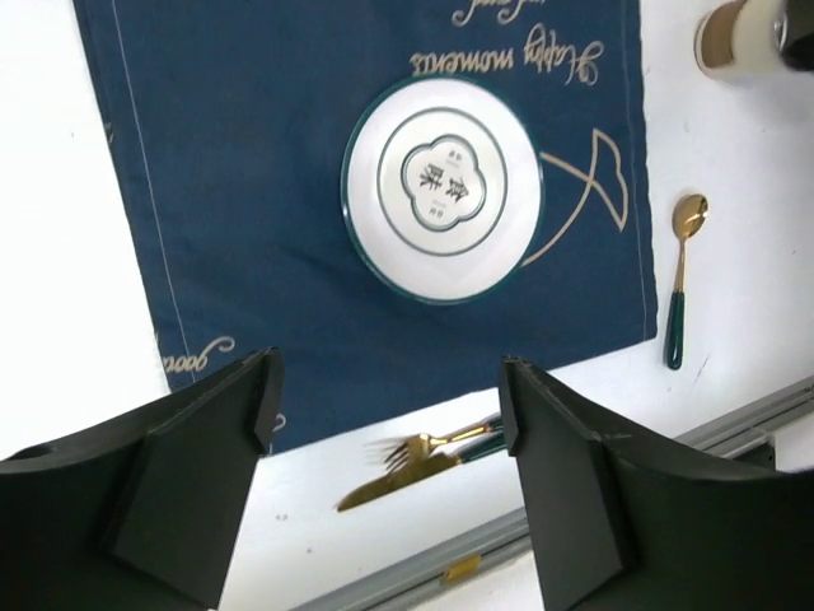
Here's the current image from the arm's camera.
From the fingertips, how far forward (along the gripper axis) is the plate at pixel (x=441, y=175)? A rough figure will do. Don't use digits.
Twenty-six centimetres

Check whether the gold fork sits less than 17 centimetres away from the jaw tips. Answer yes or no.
No

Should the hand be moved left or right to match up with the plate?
Right

